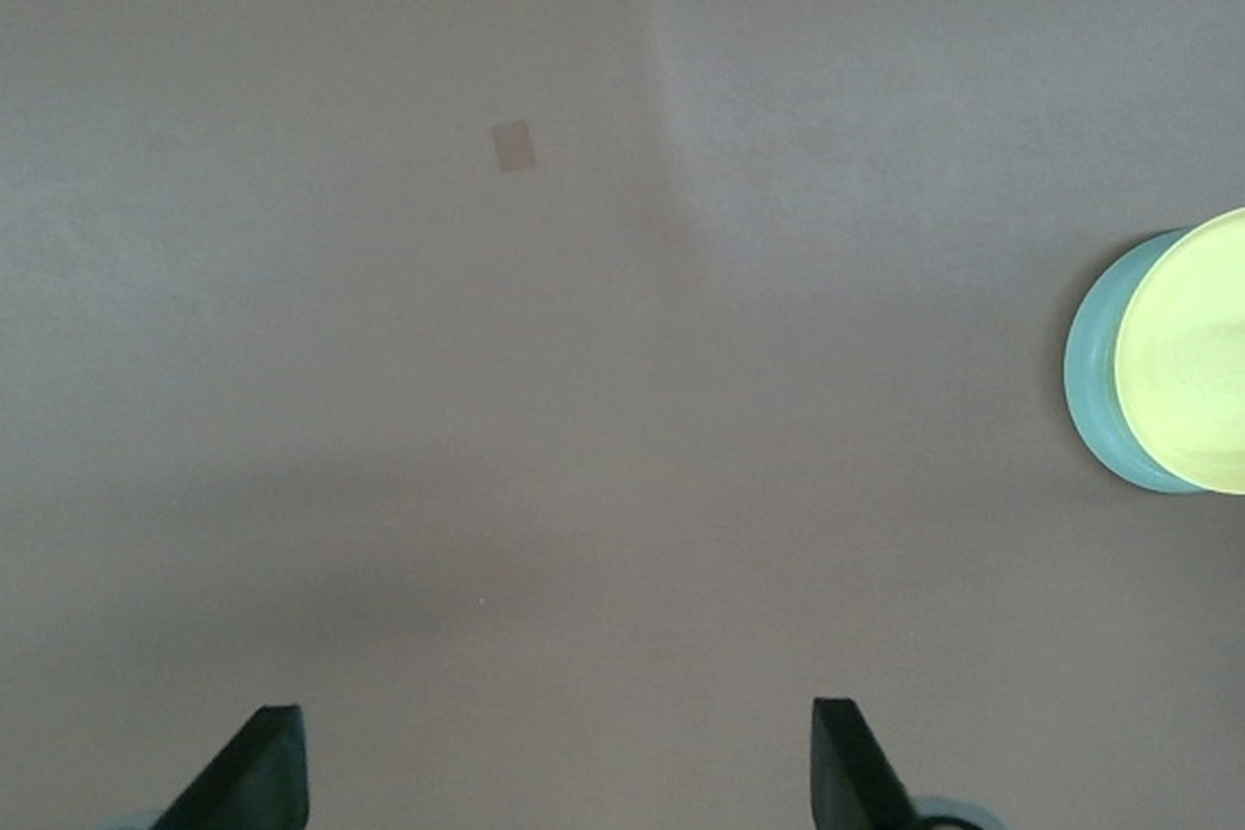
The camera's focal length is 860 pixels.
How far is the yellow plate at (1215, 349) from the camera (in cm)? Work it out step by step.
True size ~ 17.5 cm
Opposite edges: (1215, 219), (1215, 488)
Size in the image = 488 - 219 = 269 px
Distance = focal length * true size / size in the image = 860 * 17.5 / 269 = 55.9 cm
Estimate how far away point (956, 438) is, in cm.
58.3
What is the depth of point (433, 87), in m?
0.55
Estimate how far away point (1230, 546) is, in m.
0.60
